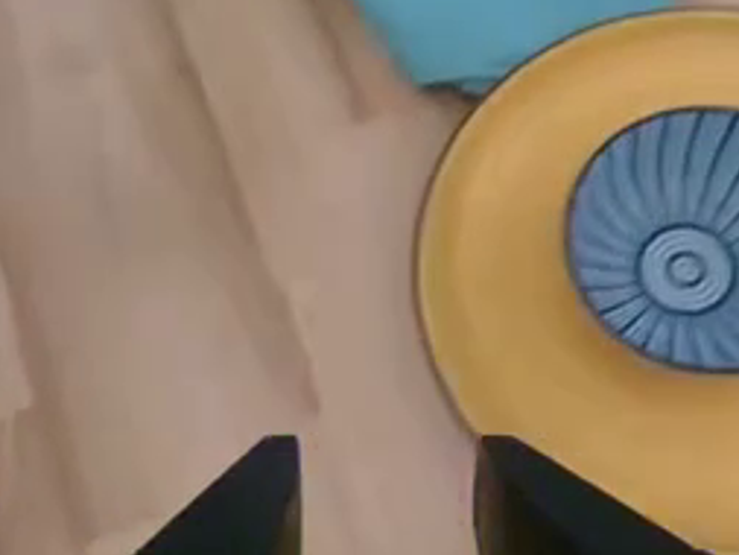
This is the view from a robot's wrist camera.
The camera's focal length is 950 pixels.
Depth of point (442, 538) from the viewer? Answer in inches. 17.6 inches, roughly.
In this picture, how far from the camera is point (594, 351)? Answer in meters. Depth: 0.460 meters.
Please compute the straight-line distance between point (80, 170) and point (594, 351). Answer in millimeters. Somewhere around 297 millimeters.
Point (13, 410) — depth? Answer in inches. The camera is 19.2 inches from point (13, 410).
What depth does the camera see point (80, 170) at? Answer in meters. The camera is 0.532 meters from point (80, 170).
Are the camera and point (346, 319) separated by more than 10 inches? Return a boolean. true
